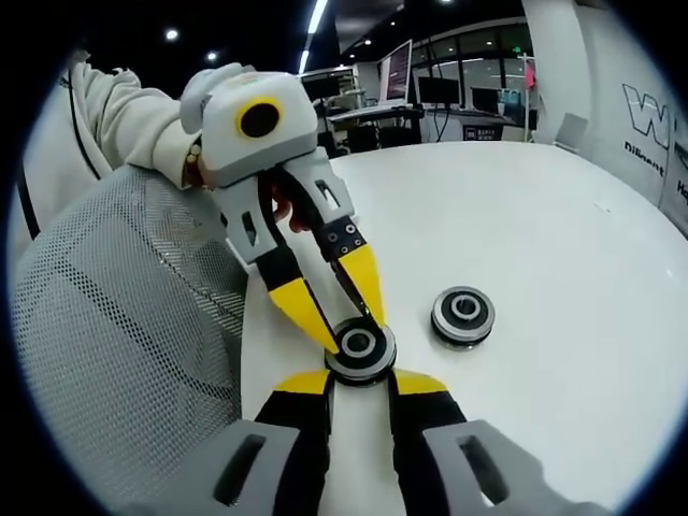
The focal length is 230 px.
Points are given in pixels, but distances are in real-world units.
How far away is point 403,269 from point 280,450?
16.7 centimetres

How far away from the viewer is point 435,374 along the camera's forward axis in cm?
11.8

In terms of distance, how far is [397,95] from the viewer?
2.005 ft

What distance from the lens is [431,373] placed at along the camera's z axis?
11.9 cm

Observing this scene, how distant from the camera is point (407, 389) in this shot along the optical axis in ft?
0.280

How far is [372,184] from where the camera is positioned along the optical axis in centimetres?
35.3

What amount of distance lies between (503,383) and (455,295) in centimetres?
6.7

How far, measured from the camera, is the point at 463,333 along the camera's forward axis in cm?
11.6

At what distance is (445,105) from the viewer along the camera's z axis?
2.008 m

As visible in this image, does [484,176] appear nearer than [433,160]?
Yes

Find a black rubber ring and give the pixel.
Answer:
(361, 375)

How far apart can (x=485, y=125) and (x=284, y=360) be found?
7.623 feet

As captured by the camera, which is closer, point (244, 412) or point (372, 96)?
point (244, 412)

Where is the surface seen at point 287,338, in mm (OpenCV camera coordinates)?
(-48, 53, 156)

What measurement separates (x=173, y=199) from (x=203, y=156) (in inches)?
6.29

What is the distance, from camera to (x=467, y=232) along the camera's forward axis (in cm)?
21.7

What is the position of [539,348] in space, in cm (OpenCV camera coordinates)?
(12.5, 5.7, 10.8)

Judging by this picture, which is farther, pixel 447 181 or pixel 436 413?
pixel 447 181
